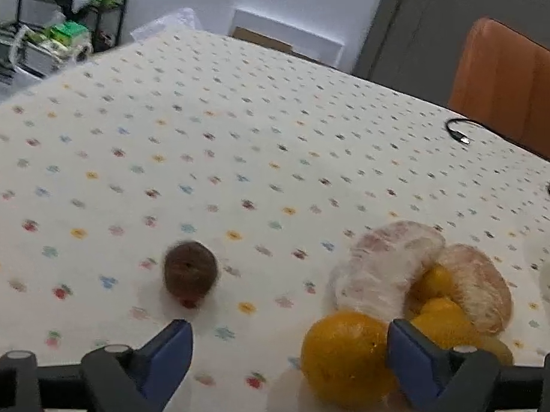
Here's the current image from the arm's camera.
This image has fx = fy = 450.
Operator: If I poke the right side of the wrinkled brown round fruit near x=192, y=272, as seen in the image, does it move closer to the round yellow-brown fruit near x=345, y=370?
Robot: no
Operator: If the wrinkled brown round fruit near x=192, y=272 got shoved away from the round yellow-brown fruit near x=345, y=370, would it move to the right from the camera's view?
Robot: no
